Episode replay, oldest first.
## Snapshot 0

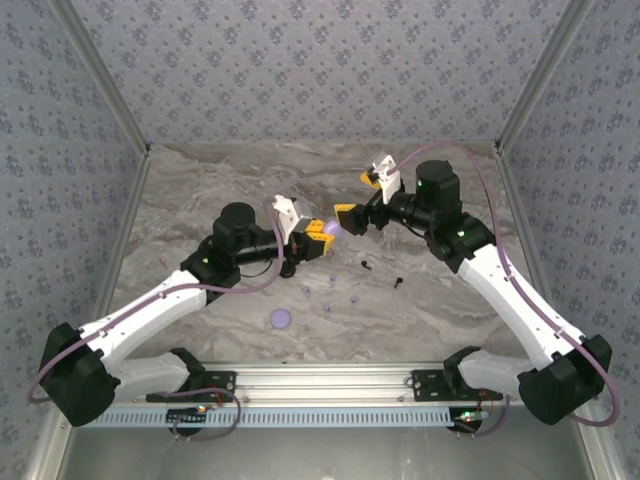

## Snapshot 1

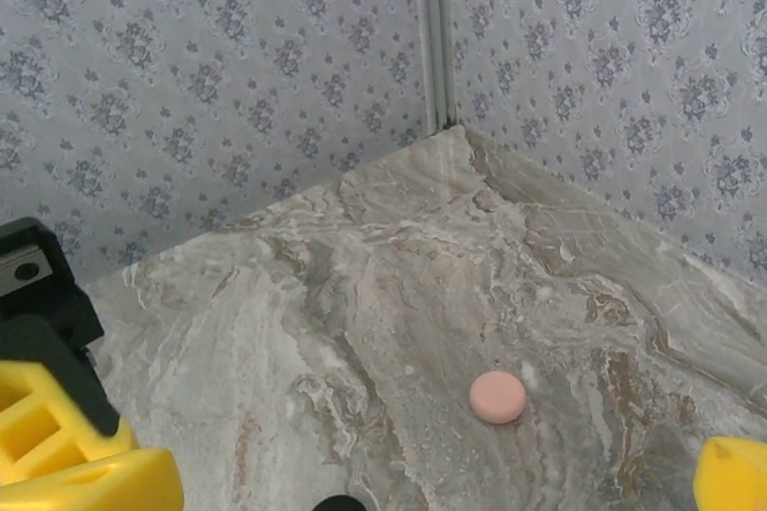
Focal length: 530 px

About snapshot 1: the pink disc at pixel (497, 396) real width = 0.050 meters.
